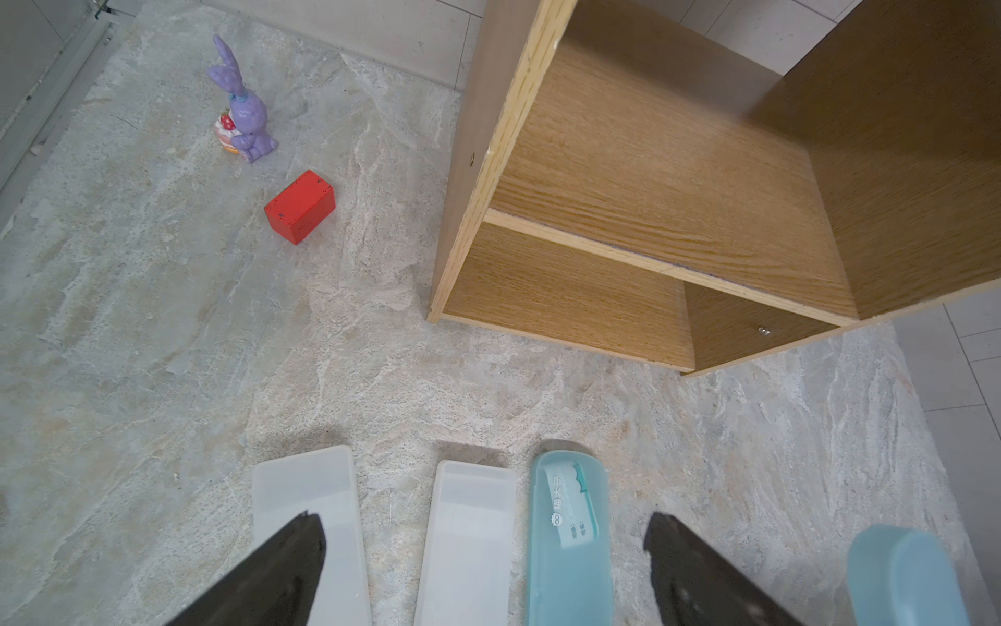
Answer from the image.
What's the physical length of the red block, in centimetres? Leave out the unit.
6.3
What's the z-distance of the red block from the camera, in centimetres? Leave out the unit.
31.3
